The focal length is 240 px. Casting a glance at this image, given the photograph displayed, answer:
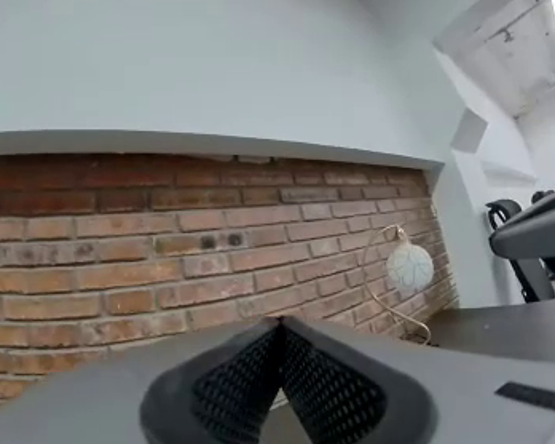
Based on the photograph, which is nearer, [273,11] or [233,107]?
[233,107]

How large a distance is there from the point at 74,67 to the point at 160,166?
33.0cm

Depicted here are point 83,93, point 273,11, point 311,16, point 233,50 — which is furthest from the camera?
point 311,16

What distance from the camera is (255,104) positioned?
60.3cm

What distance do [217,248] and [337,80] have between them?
0.76 m

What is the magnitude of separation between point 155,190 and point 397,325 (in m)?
0.94

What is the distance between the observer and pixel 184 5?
0.57 metres

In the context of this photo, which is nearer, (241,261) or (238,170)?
(241,261)

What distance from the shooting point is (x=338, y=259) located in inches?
30.63

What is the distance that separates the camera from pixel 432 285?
98.9 cm

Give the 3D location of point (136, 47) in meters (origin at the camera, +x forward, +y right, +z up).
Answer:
(0.473, -0.374, 0.446)

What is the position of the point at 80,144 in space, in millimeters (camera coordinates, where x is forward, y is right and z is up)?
(430, -444, 162)

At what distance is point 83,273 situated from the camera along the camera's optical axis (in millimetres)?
452

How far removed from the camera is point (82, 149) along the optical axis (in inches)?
17.65

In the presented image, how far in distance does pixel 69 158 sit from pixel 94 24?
0.38 metres

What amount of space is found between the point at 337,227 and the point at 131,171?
2.134 ft

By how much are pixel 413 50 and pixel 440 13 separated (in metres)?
0.30

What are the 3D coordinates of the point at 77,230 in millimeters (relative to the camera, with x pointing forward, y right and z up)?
(463, -461, -31)

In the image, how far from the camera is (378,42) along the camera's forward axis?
1.17m

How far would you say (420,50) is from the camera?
1.04 metres

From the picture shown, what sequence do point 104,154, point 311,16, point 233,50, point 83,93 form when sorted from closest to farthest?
point 83,93 < point 104,154 < point 233,50 < point 311,16

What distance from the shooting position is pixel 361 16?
1200mm
